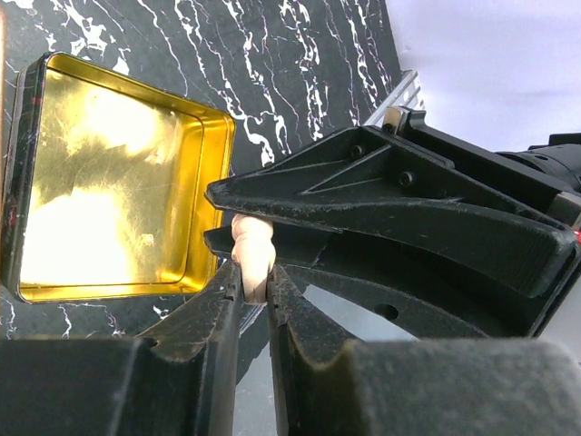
farther of point (405, 36) and point (575, 208) ... Point (405, 36)
far object point (106, 275) vs point (55, 72) ... Point (106, 275)
camera proximity point (512, 302) vs point (107, 194) ... Point (512, 302)
distance from camera to point (36, 180) ... 11.2 inches
